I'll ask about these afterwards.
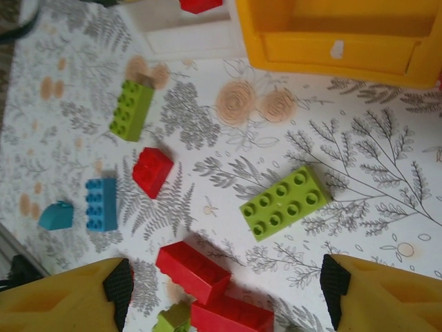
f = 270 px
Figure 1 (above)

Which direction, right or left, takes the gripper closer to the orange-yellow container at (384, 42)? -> right
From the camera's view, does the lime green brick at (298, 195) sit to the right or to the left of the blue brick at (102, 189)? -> right
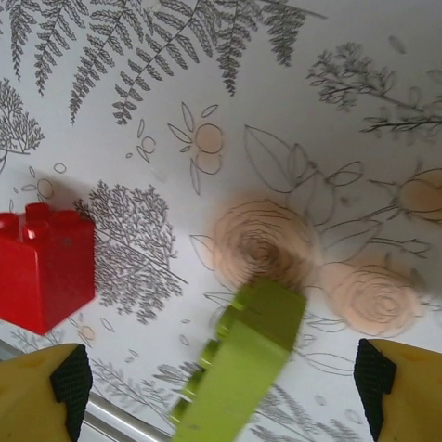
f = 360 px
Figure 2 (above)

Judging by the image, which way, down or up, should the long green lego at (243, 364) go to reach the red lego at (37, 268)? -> up
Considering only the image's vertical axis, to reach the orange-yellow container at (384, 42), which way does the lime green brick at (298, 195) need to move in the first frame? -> up
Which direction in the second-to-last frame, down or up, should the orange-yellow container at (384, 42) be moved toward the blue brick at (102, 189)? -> down
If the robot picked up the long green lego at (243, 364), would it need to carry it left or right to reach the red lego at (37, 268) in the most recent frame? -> left
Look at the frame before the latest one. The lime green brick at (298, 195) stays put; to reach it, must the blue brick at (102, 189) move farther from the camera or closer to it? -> closer
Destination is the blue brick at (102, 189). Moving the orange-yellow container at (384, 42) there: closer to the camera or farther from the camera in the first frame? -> farther
